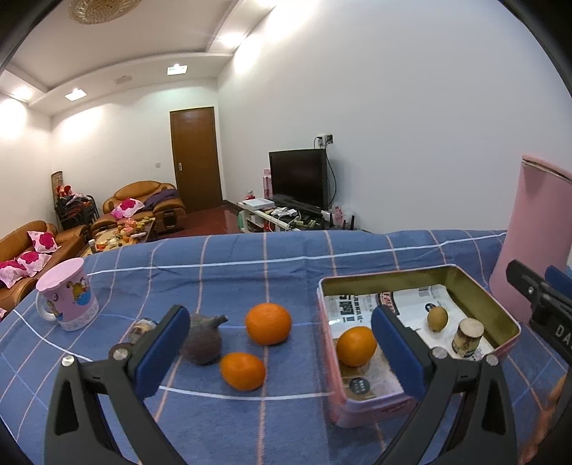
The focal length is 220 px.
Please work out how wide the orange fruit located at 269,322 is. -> 4.6 centimetres.
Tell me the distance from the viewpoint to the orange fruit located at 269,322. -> 20.1 centimetres.
